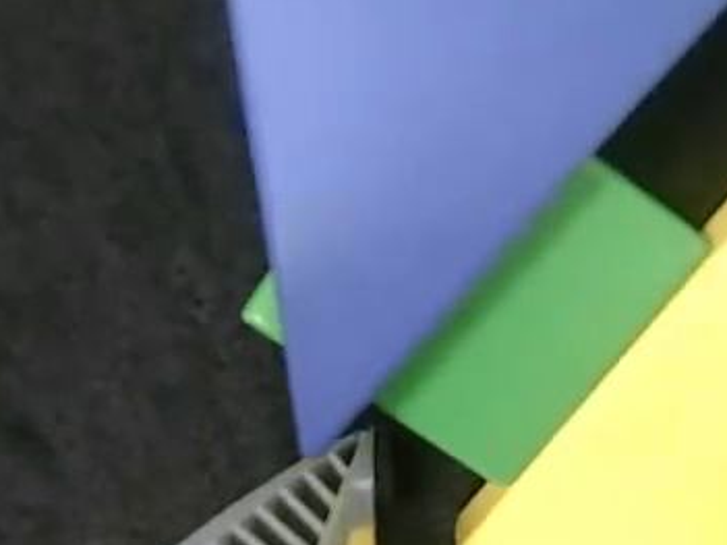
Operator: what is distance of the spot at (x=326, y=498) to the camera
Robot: 104 millimetres
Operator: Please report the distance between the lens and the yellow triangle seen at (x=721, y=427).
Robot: 102 millimetres
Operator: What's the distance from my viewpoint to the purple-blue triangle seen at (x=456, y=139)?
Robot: 82 millimetres
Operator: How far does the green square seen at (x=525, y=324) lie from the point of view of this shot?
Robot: 96 millimetres
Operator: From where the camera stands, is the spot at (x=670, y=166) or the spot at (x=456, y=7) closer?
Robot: The spot at (x=456, y=7)
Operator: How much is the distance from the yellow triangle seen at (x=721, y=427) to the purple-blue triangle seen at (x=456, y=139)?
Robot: 47 millimetres
